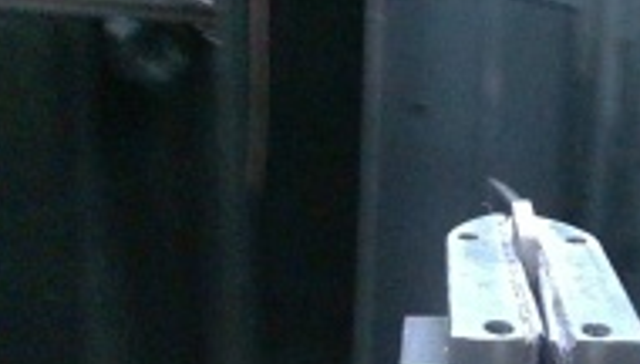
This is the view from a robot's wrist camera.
Looking at this photo, would you say the surface at (584, 72) is nearer to the camera than the surface at (82, 75)? Answer in JSON.
Answer:
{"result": false}
How far away does the surface at (234, 52) sit from the point where this was shot, in metres? Answer in JSON.
Answer:
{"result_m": 1.5}
Guess how far the surface at (65, 79) is from the lens. In metres, please. Answer in JSON.
Answer:
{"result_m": 1.5}
Distance of the surface at (358, 139) from the lens, in metres? Answer in JSON.
Answer:
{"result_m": 1.5}
how far away is the surface at (294, 348) from the camera in this shot
In metres, please. Answer in JSON.
Answer:
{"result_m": 1.7}
In three-dimensional space, how far apart are the surface at (82, 75) and the surface at (358, 139), in metres? Answer in JSON.
Answer:
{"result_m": 0.5}
If I'm looking through this camera, how far away is the surface at (261, 96), in metres? Answer in JSON.
Answer:
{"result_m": 1.6}
